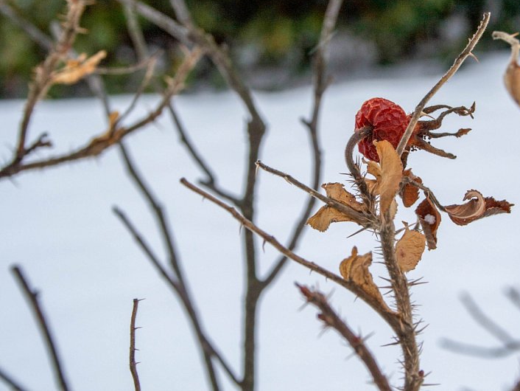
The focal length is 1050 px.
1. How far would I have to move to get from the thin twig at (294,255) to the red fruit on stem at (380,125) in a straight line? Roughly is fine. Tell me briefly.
~5 centimeters
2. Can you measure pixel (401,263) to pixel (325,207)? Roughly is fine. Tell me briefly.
Straight line: 3 centimeters.
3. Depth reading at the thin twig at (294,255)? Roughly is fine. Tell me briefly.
Approximately 31 centimeters.
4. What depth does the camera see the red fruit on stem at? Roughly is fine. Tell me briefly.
Around 33 centimeters.
